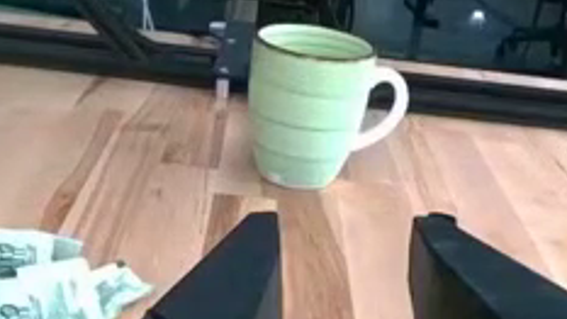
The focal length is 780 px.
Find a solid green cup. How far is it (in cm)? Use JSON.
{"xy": [320, 74], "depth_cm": 53.3}
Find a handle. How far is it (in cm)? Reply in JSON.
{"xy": [390, 74], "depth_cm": 59.5}
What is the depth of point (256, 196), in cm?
55.6
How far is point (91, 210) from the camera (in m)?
0.506
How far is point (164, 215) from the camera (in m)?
0.512
